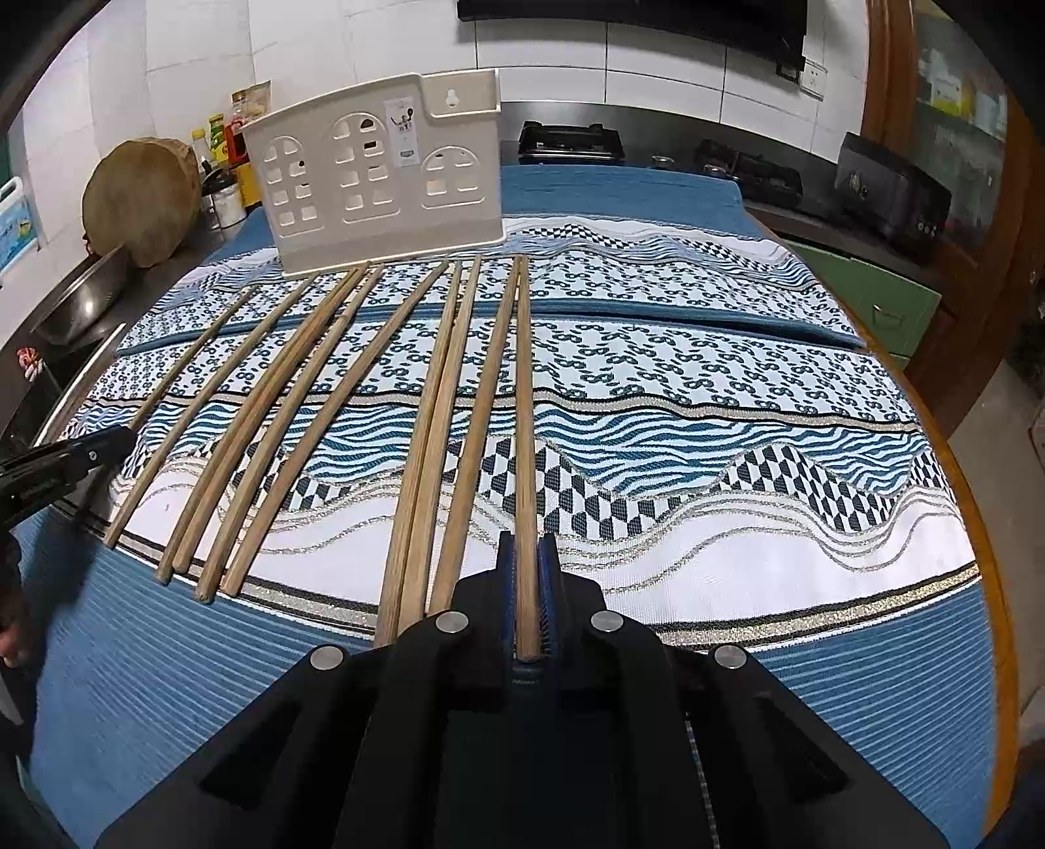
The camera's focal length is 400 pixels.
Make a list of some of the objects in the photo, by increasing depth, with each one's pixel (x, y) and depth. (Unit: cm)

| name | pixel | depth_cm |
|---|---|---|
| beige plastic basket | [404, 165] | 21.9 |
| black gas stove | [758, 179] | 61.4 |

